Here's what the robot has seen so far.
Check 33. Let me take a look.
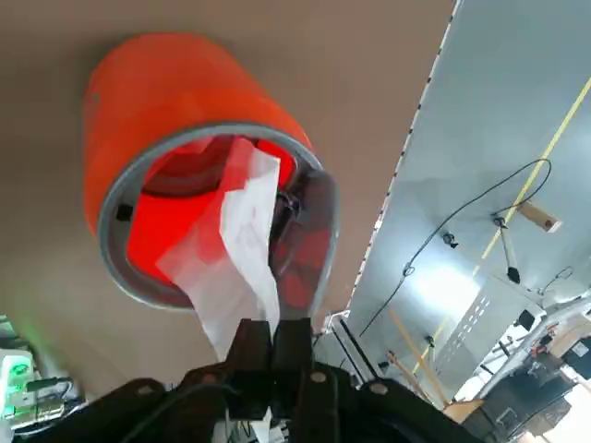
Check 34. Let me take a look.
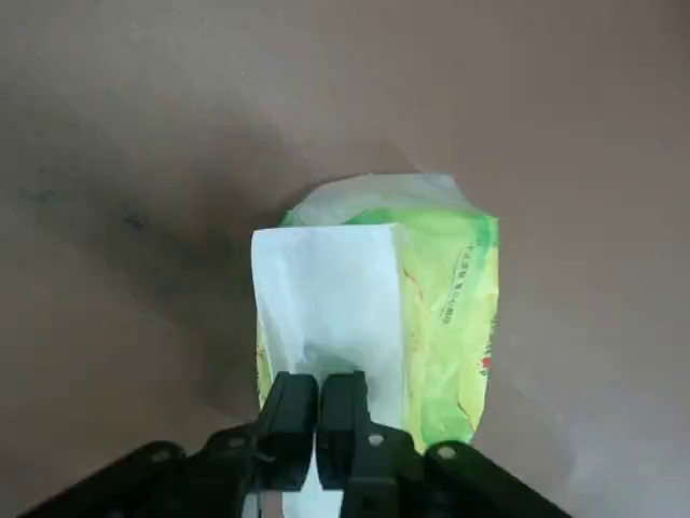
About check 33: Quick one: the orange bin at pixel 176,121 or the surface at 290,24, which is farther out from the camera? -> the surface at 290,24
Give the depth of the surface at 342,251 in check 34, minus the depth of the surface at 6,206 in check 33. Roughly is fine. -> -22 cm
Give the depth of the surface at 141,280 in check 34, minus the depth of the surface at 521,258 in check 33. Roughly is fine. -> -274 cm
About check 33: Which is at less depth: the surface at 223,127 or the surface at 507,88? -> the surface at 223,127
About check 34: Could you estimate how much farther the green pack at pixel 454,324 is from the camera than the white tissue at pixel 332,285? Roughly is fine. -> 3 cm
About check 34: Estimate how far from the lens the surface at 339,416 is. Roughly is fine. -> 12 cm
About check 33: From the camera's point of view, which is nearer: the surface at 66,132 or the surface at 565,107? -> the surface at 66,132
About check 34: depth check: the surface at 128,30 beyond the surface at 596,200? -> no
